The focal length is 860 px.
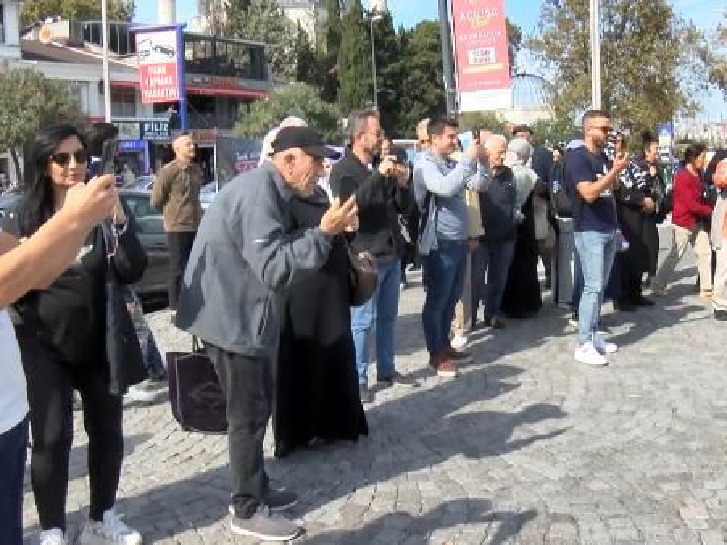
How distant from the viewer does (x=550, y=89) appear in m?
24.8

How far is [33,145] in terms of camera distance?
11.8ft

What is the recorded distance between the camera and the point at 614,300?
8873mm

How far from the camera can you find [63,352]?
11.6 ft

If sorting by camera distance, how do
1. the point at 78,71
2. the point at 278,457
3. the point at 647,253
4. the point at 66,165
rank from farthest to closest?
the point at 78,71, the point at 647,253, the point at 278,457, the point at 66,165

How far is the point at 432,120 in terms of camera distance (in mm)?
6510

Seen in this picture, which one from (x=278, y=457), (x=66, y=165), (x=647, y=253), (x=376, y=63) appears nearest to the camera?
(x=66, y=165)

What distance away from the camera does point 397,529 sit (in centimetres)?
387

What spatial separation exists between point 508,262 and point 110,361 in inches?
198

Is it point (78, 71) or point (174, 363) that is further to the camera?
point (78, 71)

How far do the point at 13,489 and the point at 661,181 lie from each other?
875cm

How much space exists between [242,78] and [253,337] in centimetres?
5294

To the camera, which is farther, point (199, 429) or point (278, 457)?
point (278, 457)

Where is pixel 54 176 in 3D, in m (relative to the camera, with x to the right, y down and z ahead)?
(-1.27, -0.39, 3.59)

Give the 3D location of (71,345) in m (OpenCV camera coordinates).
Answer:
(-1.18, 0.30, 3.54)

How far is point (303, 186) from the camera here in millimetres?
3845

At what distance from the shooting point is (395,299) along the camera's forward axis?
6031mm

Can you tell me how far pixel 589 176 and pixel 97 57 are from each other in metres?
45.3

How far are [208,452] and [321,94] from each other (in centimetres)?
5763

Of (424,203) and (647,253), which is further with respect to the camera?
(647,253)

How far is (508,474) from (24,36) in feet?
174

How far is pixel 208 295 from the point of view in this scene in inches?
146

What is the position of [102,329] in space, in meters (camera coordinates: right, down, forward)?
(-1.10, 0.24, 3.67)
